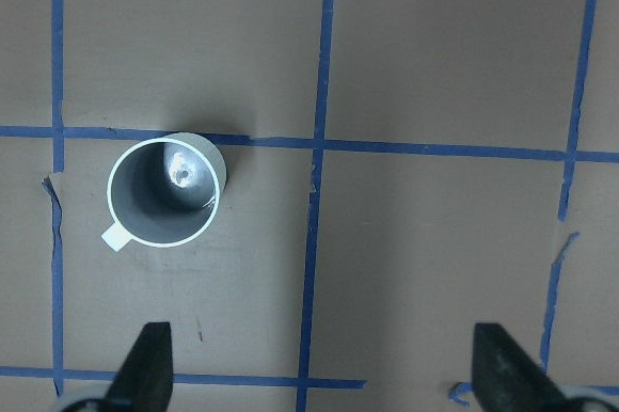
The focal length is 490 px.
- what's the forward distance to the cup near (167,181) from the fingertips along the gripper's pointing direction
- ~304 millimetres.
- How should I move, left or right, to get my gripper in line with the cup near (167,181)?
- Left.
